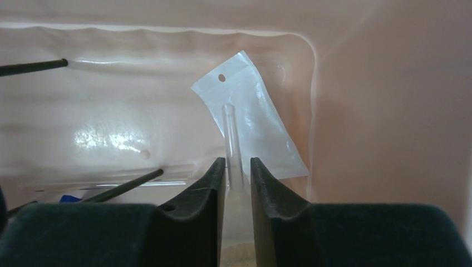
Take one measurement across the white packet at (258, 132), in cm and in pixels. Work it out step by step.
Physical size ≈ 10.1 cm
Endpoints: (217, 67), (286, 177)
Apparent size = √((286 - 217)² + (177 - 67)²) = 130 px
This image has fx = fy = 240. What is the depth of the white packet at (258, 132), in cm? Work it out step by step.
Depth = focal length · physical size / apparent size = 240 · 10.1 / 130 = 18.6 cm
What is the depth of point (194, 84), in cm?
19.3
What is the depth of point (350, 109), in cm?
13.5
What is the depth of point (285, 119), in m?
0.195
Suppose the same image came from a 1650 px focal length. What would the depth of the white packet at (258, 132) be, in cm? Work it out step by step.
Depth = focal length · physical size / apparent size = 1650 · 10.1 / 130 = 128.2 cm
